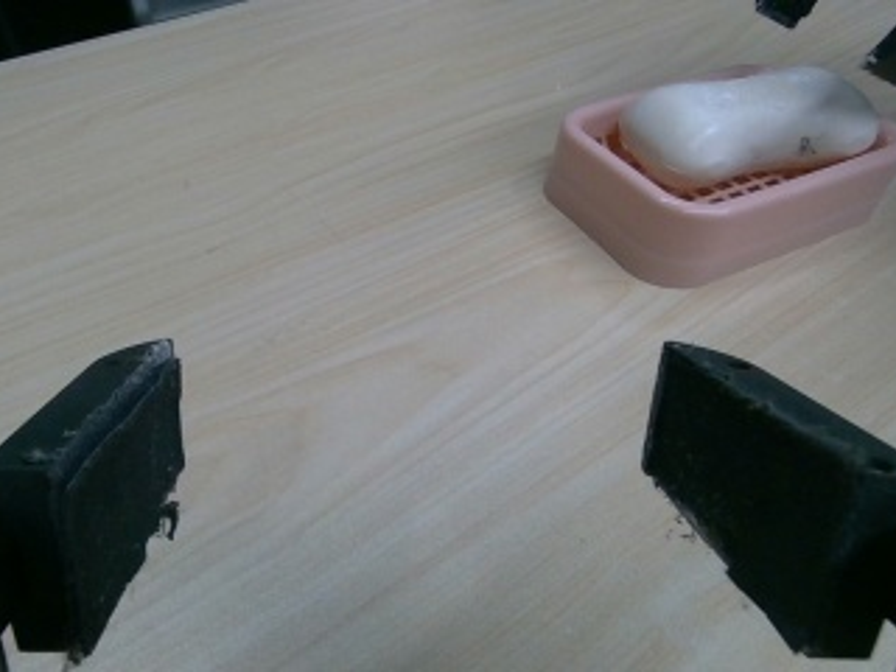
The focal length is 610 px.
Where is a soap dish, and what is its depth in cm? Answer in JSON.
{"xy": [681, 236], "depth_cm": 21.7}
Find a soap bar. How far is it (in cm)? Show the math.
Pixel: (779, 119)
Edges: (625, 144), (871, 108)
Span in pixels = √((871 − 625)² + (144 − 108)²) = 249 px
Real span ≈ 9.3 cm
Depth = focal length × real span / span in pixels = 610 × 9.3 / 249 = 22.8 cm
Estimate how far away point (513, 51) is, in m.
0.370
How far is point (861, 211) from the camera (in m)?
0.245
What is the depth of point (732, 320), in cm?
22.0
